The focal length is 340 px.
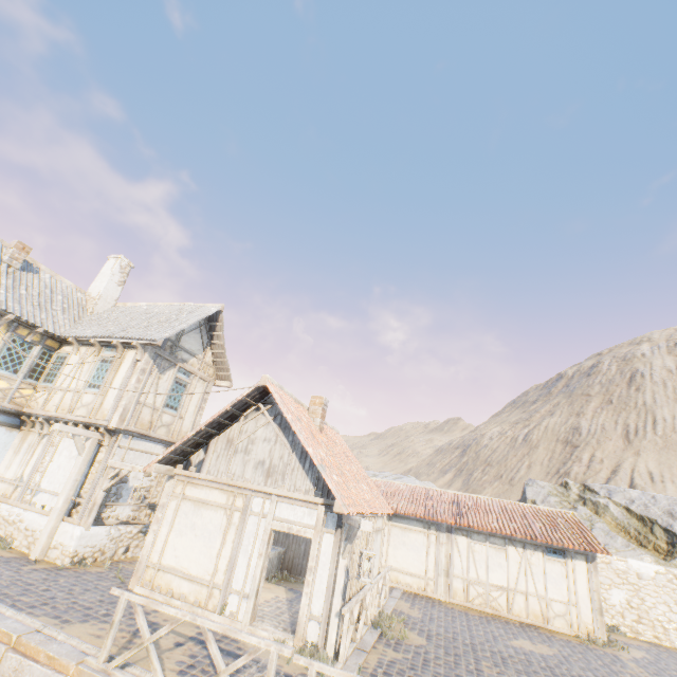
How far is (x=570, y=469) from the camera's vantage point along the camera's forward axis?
44.5m

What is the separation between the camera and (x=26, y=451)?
12.6 metres

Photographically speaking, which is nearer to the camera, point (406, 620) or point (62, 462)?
point (406, 620)

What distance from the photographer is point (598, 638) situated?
12742 millimetres

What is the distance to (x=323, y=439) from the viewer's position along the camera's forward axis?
36.5 ft

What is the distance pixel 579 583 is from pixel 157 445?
696 inches

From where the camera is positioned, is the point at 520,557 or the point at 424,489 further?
the point at 424,489

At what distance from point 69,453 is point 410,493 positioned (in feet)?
50.4

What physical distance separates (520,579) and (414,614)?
5433mm

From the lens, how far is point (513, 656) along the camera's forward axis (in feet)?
32.0

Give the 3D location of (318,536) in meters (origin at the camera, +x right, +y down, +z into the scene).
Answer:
(-0.49, 4.96, 8.47)

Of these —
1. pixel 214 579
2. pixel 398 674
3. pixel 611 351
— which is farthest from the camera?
pixel 611 351

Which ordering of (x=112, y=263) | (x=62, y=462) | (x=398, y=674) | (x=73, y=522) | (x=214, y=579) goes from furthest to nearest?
(x=112, y=263) → (x=62, y=462) → (x=73, y=522) → (x=214, y=579) → (x=398, y=674)

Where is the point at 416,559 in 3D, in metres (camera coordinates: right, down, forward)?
(3.54, 10.04, 15.41)

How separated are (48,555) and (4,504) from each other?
3157mm

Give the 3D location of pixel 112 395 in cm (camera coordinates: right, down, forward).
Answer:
(-794, 199, 1190)

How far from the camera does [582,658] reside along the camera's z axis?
10.7 meters

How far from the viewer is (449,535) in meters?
15.4

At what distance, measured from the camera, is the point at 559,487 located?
25.9 m

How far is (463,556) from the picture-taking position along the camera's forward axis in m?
15.0

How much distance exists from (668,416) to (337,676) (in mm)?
63119

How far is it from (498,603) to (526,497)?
45.3 ft

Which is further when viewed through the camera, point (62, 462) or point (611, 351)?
point (611, 351)
